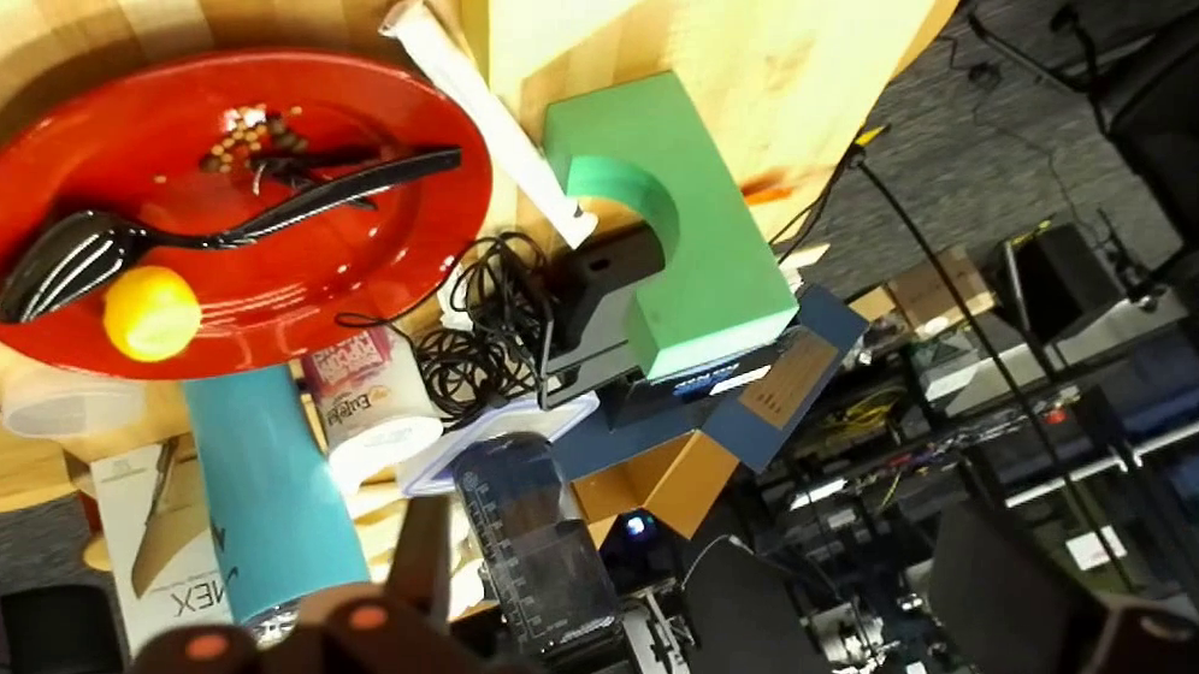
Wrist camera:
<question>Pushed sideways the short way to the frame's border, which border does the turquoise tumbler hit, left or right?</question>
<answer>left</answer>
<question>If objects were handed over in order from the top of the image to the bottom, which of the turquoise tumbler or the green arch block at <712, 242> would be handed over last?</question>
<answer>the turquoise tumbler</answer>
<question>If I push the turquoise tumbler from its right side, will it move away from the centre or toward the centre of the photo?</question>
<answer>away from the centre</answer>
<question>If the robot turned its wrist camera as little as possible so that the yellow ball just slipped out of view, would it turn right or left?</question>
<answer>right</answer>
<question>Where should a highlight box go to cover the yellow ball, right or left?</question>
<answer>left</answer>
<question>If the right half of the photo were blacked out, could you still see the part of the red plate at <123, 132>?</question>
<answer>yes</answer>
